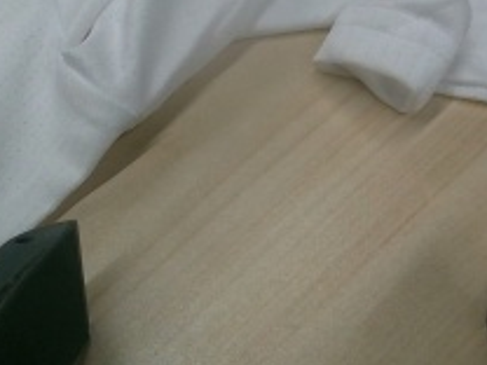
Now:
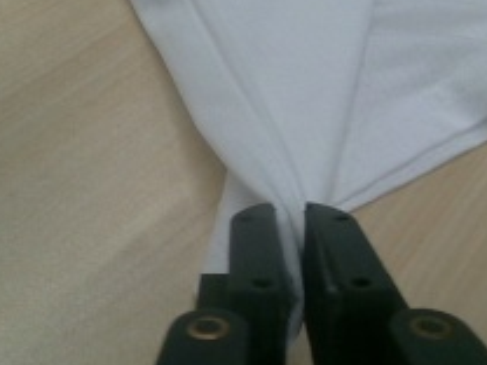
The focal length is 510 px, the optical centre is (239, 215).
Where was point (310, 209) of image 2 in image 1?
moved
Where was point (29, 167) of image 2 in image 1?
out of view
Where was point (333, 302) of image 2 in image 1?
on the gripper
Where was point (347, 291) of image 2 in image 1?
on the gripper
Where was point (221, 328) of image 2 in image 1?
on the gripper
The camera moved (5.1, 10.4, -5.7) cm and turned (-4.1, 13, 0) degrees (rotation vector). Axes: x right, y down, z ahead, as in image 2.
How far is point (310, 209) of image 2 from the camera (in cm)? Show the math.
In image 1: it moved, so can't triangulate
Estimated depth ~ 10.4 cm
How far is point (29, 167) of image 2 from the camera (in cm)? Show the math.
In image 1: out of view, so can't triangulate
Estimated depth ~ 12.9 cm
